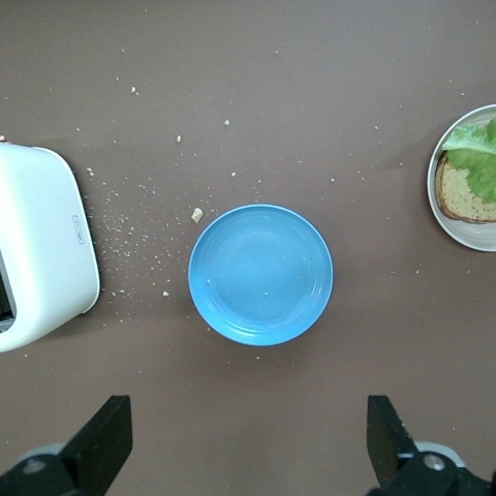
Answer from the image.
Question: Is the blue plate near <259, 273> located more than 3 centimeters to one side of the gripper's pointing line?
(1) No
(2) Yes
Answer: (1)

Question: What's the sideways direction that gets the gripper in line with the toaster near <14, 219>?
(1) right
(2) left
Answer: (2)

